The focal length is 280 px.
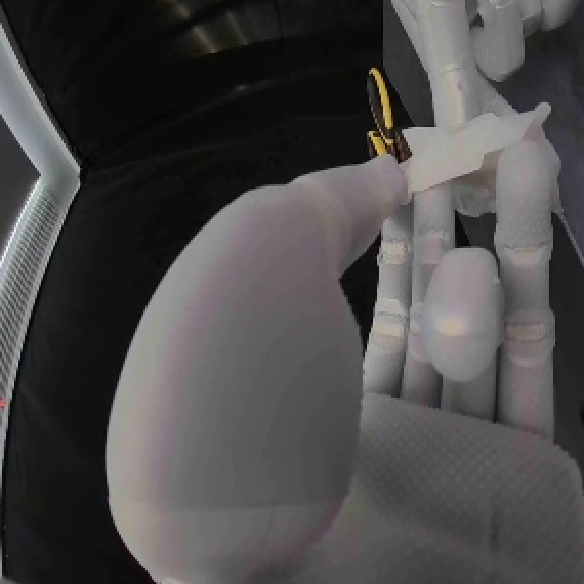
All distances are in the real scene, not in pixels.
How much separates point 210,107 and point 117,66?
0.442m

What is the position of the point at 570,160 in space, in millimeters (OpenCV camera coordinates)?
(212, -79, 131)

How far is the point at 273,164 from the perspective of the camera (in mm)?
891

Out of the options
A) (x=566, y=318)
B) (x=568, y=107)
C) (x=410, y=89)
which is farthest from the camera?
(x=410, y=89)

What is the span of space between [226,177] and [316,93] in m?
0.448

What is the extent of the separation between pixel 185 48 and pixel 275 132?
1.583ft

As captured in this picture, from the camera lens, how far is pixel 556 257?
0.171 metres

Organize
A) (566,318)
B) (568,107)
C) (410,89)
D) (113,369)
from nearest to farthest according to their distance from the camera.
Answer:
(568,107) < (566,318) < (410,89) < (113,369)

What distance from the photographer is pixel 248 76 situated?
1.028 meters

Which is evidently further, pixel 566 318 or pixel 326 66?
pixel 326 66

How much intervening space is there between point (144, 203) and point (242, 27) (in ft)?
2.155

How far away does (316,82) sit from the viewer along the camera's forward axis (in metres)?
1.010

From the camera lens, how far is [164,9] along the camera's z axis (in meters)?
0.778

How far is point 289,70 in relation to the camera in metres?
1.010

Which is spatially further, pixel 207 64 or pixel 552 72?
pixel 207 64

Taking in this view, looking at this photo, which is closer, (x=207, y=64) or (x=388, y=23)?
(x=388, y=23)

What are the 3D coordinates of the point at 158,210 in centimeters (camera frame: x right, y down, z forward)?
(-50.0, -23.1, 96.4)

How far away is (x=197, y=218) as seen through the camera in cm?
89.3

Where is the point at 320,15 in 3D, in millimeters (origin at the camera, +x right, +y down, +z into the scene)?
(72, -816, 822)

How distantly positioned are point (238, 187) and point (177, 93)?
1.805 ft

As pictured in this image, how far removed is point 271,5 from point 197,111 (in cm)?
51.4

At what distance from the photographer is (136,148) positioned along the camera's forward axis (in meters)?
1.178

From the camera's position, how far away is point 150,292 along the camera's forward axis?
0.842 meters
